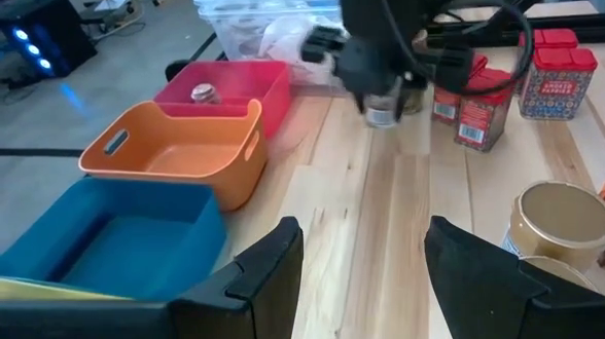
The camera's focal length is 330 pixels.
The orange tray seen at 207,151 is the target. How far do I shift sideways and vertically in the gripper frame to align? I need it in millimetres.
left by 198 mm, down by 79 mm
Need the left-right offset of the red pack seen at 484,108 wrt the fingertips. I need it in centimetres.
right by 16.5 cm
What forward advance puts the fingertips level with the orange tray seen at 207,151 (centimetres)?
38.4 cm
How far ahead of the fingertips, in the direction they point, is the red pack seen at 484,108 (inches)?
11.6 in
